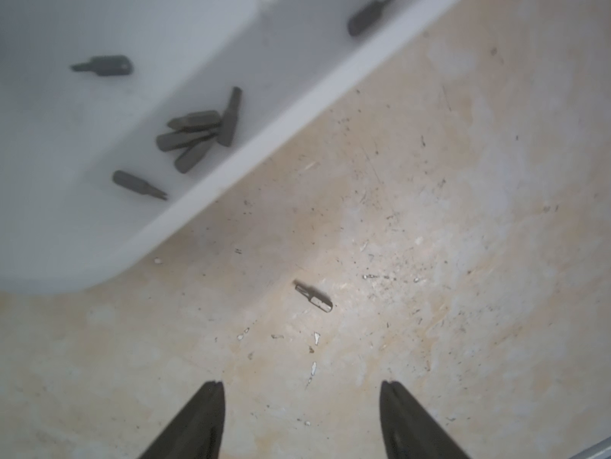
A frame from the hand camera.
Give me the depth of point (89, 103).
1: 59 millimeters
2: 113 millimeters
2
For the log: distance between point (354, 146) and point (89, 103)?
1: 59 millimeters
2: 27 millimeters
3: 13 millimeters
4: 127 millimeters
4
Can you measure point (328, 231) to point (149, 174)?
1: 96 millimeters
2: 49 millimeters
1
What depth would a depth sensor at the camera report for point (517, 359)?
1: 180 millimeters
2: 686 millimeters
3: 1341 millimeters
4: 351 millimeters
1
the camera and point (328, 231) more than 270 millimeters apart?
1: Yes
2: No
2
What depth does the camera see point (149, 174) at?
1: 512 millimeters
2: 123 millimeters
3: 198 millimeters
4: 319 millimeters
2
